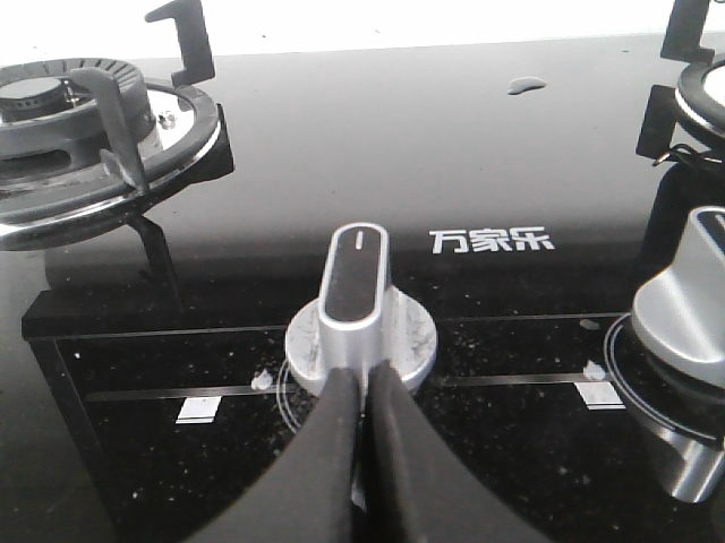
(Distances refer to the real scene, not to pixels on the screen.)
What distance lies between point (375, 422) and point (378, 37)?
1.695ft

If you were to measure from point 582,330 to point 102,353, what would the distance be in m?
0.163

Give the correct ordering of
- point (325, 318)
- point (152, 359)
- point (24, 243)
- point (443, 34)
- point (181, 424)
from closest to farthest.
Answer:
point (325, 318) → point (181, 424) → point (152, 359) → point (24, 243) → point (443, 34)

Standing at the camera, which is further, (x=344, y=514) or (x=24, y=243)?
(x=24, y=243)

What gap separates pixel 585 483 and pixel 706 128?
237 mm

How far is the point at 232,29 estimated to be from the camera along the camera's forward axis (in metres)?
0.546

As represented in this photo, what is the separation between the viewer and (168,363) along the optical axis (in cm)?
18.6

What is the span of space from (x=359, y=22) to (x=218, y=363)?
440mm

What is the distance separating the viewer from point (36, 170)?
285 millimetres

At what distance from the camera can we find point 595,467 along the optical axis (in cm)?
14.6

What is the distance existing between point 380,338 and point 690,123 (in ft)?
0.889

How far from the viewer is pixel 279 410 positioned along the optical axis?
0.549 ft

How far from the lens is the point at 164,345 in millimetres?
193

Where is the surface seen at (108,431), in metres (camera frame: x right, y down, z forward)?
(-0.075, 0.054, 0.165)

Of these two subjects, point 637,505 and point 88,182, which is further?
point 88,182

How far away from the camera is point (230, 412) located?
0.168 m

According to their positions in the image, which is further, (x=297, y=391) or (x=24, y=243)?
(x=24, y=243)

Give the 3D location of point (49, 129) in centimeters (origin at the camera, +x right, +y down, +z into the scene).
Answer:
(-15.4, -5.9, 27.7)

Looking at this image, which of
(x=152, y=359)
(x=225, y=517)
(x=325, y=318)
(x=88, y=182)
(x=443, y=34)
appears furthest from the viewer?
(x=443, y=34)

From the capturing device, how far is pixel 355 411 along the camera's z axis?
0.296 feet

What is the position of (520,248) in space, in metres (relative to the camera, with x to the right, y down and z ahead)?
(0.065, 0.000, 0.232)

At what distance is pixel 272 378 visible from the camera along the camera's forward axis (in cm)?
17.8
